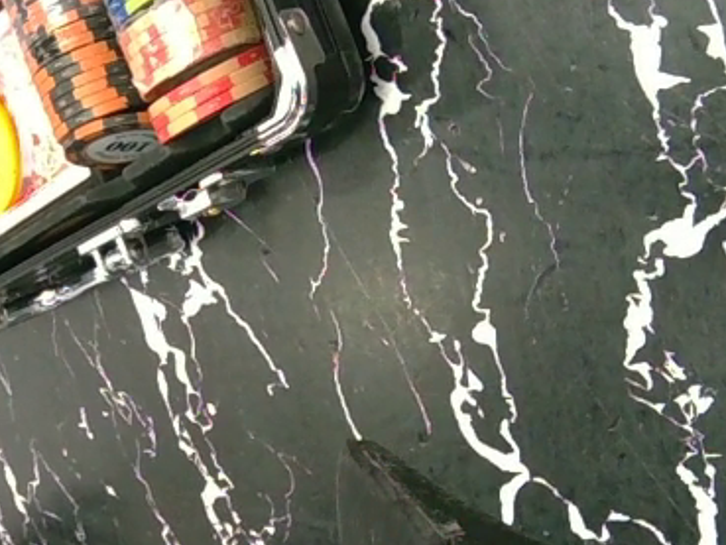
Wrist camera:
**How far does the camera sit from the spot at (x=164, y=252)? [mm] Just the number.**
309

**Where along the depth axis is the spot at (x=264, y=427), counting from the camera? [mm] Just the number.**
306

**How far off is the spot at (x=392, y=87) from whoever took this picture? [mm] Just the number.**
240

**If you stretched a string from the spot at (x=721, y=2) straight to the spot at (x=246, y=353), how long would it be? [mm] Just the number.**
174

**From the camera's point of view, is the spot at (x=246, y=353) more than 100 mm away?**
Yes

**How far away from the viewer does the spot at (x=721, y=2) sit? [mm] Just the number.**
193

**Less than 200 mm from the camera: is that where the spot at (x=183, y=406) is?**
No

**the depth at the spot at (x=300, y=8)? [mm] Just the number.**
212

